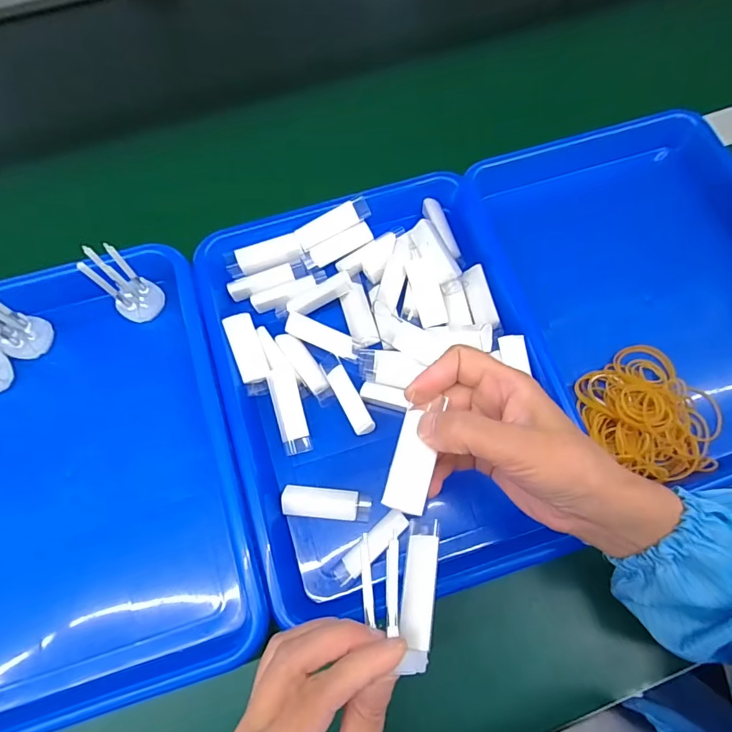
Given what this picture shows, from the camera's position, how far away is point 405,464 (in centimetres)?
23.3

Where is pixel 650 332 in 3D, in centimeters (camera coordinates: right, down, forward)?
(32.3, -3.4, 48.8)

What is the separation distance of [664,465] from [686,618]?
11.8cm

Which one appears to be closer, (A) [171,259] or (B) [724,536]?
(B) [724,536]

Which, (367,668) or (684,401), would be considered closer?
(367,668)

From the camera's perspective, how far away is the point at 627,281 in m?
0.500

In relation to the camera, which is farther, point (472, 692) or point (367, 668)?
point (472, 692)

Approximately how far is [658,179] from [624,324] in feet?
0.489

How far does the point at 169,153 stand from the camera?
183.0 centimetres

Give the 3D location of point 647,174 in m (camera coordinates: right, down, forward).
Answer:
(0.287, -0.189, 0.459)

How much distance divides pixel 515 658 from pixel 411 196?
15.30 inches

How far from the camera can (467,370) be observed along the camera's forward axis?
256 millimetres

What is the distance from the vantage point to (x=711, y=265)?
0.433m

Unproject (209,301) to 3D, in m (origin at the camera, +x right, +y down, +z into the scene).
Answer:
(-0.125, -0.048, 0.389)

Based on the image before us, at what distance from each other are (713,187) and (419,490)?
16.73 inches

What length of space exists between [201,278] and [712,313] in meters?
0.489

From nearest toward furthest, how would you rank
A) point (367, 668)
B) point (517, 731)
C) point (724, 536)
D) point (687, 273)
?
1. point (367, 668)
2. point (724, 536)
3. point (517, 731)
4. point (687, 273)

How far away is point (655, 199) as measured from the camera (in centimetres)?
46.1

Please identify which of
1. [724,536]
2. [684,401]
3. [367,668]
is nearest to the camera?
[367,668]

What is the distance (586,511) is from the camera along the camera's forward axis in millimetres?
217

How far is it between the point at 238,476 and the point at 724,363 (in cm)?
47.3

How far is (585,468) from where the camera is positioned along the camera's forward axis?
21.1 cm

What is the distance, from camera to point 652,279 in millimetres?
483
